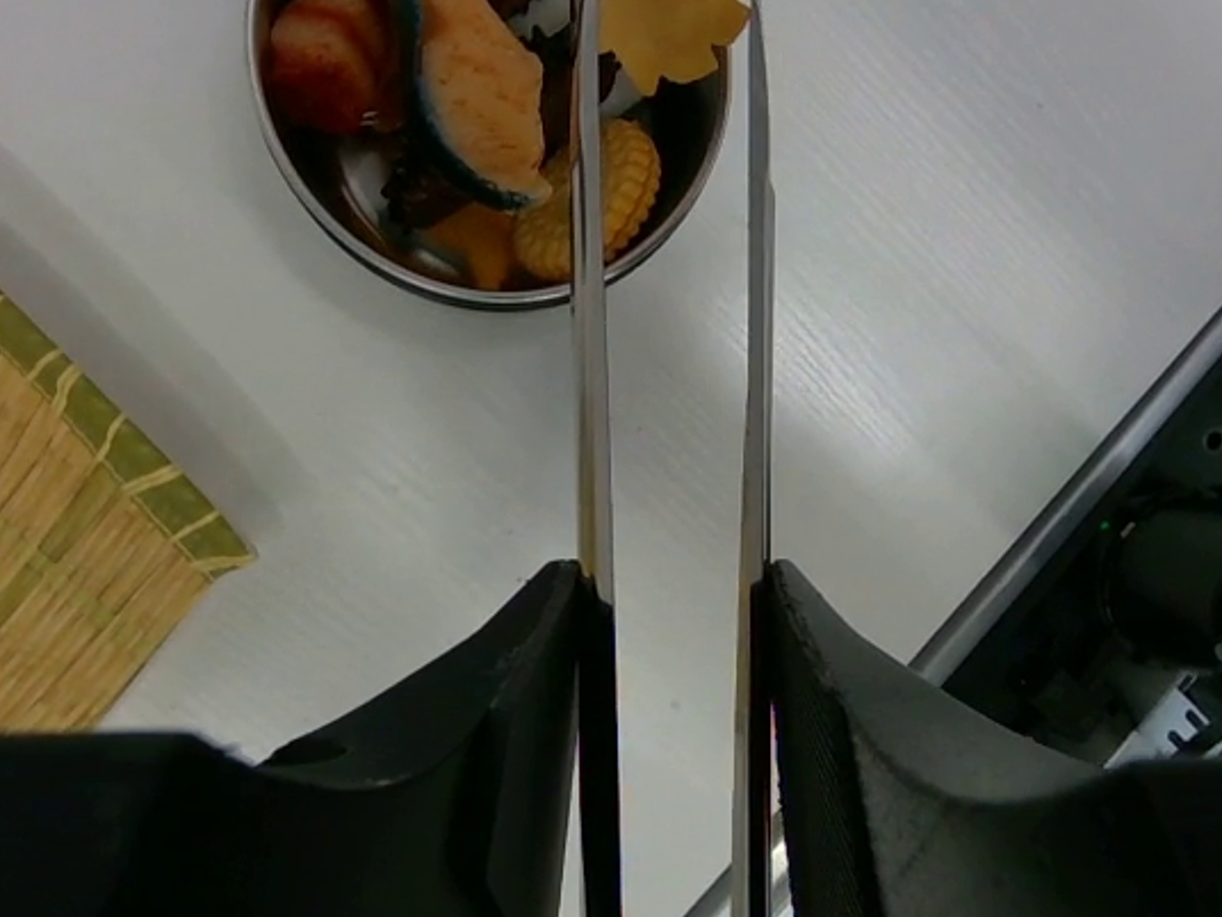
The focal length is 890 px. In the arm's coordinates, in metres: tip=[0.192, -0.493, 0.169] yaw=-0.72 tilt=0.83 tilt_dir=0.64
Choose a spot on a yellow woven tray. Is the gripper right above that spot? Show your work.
Yellow woven tray: pixel (71, 546)
Spot straight below the gripper: (575, 498)
Error right in the picture ~ -0.145 m
Error up in the picture ~ -0.008 m
Picture right, in the arm's axes = (cos(yaw), sin(yaw)) = (cos(-0.72), sin(-0.72)) = (0.752, -0.659)
Picture up, in the arm's axes = (-sin(yaw), cos(yaw)) = (0.659, 0.752)
Move = error right * picture right + error up * picture up = -0.145 * (0.752, -0.659) + (-0.008) * (0.659, 0.752) = (-0.114, 0.090) m
Goal = tip + move = (0.192, -0.493) + (-0.114, 0.090) = (0.078, -0.403) m
Distance to move = sqrt((-0.114)**2 + 0.090**2) = 0.145 m
Lined up (within 0.02 m)? 0.145 >= 0.02, so no
